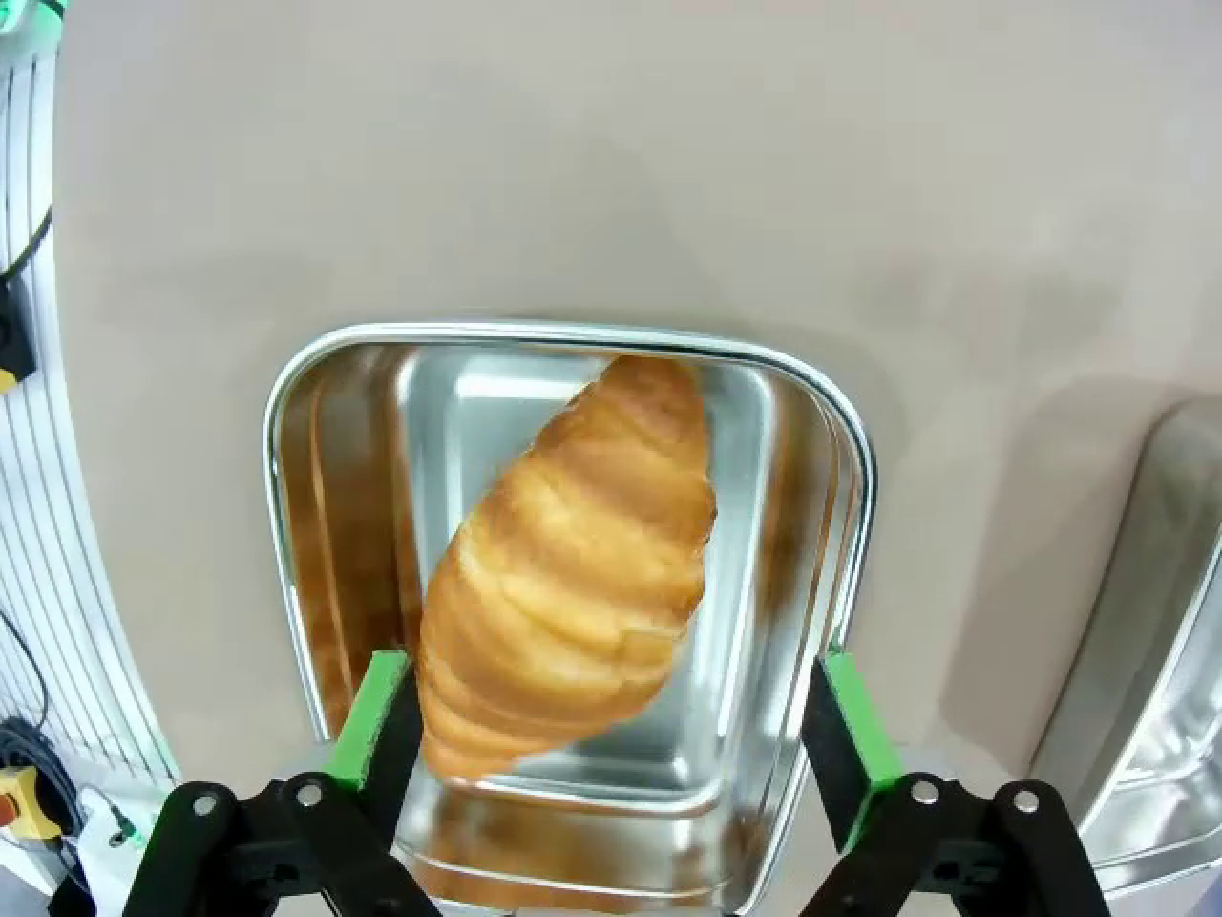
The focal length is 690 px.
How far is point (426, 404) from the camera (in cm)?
18.8
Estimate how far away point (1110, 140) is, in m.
0.14
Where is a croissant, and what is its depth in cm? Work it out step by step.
Location: (568, 572)
Edge pixels: (458, 529), (689, 620)
Size in pixels = sqrt((689 - 458)**2 + (620 - 529)**2) = 248 px
Physical size ~ 6.0 cm
Depth = focal length * physical size / size in pixels = 690 * 6.0 / 248 = 16.7 cm
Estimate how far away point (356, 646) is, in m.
0.19
